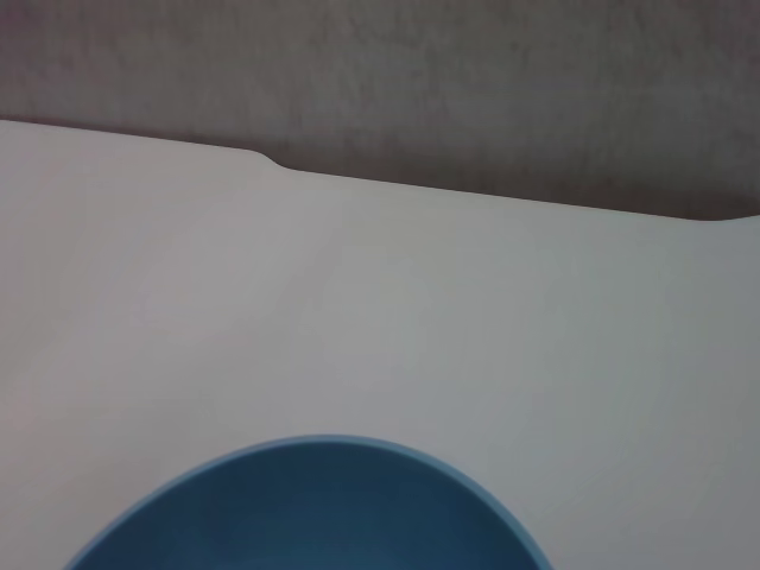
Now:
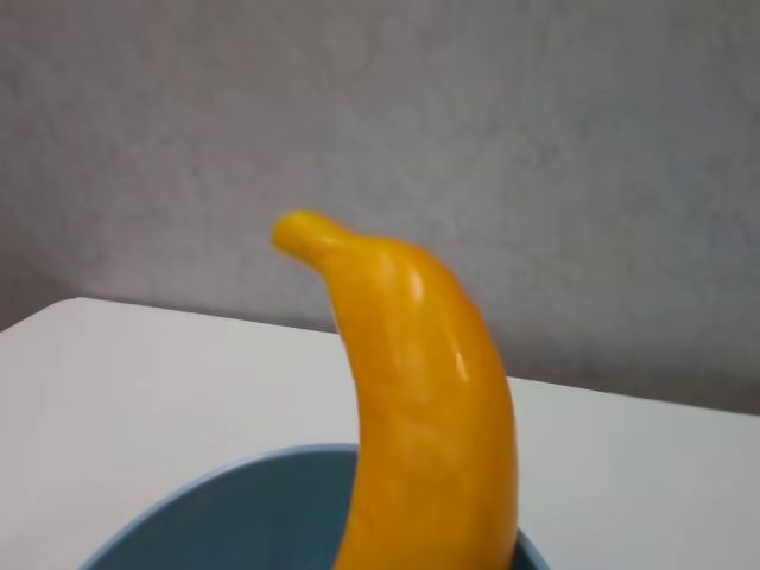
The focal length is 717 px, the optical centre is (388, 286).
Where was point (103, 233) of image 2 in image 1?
out of view
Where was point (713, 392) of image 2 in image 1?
[601, 197]
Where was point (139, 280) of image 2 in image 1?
[16, 93]
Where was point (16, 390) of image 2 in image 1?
out of view
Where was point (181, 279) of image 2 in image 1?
[60, 90]
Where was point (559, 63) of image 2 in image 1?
out of view
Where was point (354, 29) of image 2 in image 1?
out of view
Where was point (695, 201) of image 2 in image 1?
out of view
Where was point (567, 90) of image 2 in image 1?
out of view
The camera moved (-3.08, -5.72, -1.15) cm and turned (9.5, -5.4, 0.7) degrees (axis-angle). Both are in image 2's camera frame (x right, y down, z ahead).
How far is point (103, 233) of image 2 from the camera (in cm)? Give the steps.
In image 1: out of view, so can't triangulate
Estimated depth ≈ 76.9 cm
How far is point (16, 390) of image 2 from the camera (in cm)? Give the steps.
In image 1: out of view, so can't triangulate
Estimated depth ≈ 65.2 cm
